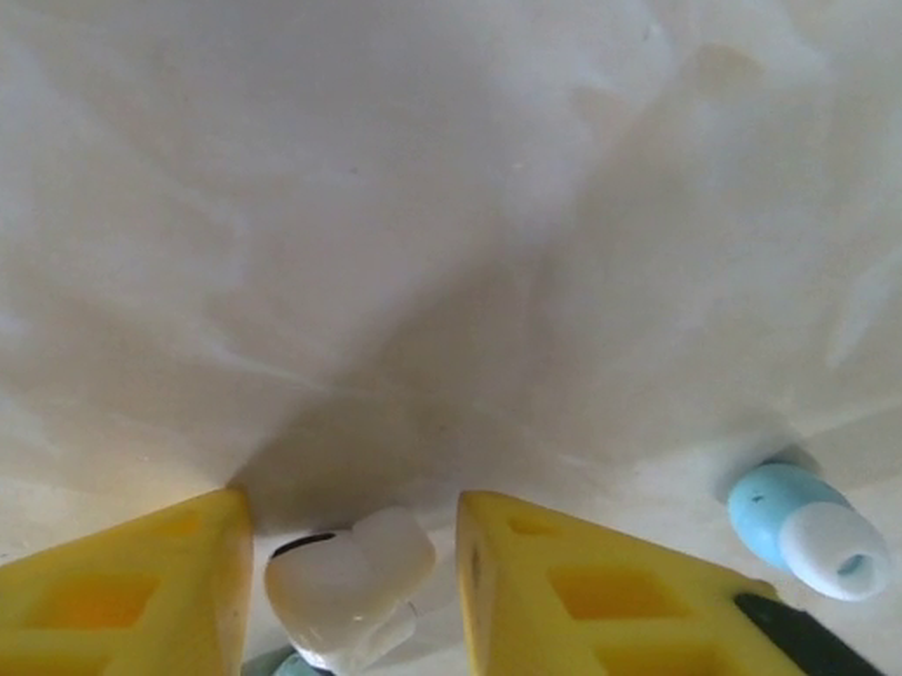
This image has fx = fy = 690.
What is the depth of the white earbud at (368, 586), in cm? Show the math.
Real size ~ 2.2 cm
Opposite edges: (284, 629), (435, 553)
Size in pixels = sqrt((435 - 284)**2 + (629 - 553)**2) = 169 px
Distance = focal length * real size / size in pixels = 690 * 2.2 / 169 = 9.0 cm
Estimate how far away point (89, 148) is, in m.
0.061
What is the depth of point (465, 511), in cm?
8.7
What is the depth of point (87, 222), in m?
0.065
